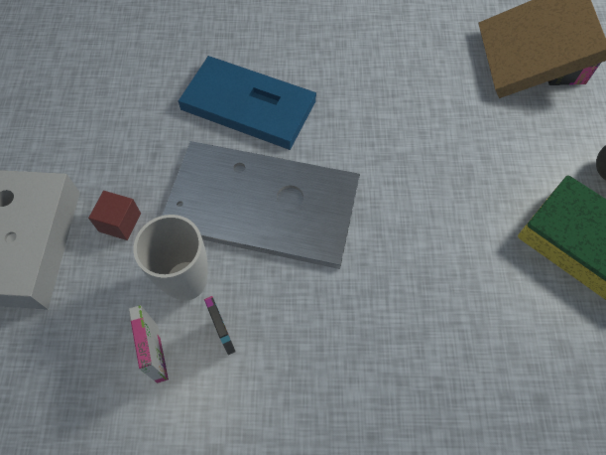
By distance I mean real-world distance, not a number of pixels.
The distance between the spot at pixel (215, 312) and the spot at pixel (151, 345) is 2 inches.
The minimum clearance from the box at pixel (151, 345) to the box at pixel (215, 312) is 2 inches.
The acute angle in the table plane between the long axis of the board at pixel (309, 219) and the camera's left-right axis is 13 degrees.
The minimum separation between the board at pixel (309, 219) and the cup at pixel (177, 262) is 1 inch.
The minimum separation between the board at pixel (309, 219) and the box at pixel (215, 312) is 3 inches.
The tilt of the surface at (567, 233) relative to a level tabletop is 0 degrees.
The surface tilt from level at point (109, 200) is 0 degrees.
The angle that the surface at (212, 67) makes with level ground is 0 degrees.
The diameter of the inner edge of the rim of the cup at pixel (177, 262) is 2 inches.
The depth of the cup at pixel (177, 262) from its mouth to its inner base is 3 inches.
